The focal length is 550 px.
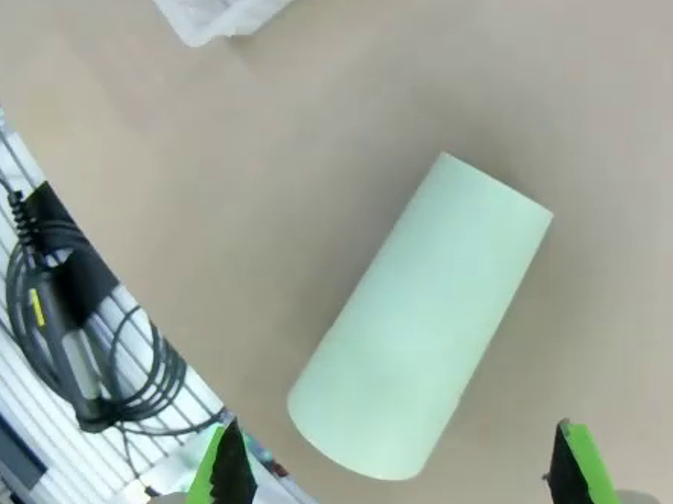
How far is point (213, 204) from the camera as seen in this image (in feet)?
1.11

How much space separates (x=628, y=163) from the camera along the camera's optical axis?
28.0cm

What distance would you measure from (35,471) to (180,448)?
9.81 inches

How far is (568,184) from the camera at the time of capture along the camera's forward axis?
0.953ft

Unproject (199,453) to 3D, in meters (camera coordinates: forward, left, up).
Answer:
(0.552, 0.149, -0.212)

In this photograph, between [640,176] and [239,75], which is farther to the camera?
[239,75]

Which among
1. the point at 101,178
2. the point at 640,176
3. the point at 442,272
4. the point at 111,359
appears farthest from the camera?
the point at 111,359

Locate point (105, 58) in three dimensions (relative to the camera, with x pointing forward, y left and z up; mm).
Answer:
(331, 155, 128)

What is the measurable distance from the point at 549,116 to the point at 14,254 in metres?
0.54

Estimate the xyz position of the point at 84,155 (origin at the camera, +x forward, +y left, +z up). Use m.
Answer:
(0.350, 0.174, 0.067)

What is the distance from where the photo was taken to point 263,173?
1.071ft

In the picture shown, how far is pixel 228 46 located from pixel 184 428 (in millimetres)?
405

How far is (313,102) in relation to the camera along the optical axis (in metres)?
0.31

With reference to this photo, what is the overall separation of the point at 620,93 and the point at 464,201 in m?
0.12

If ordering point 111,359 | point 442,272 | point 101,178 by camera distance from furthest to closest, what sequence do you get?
point 111,359, point 101,178, point 442,272

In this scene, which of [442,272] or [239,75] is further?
[239,75]

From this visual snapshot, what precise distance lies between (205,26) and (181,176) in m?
0.12

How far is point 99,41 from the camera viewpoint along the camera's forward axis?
1.080 feet

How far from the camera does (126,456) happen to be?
0.59m

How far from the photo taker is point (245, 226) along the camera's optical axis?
33.7 cm

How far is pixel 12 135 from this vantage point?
1.720ft

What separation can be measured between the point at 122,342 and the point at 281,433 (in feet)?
0.87
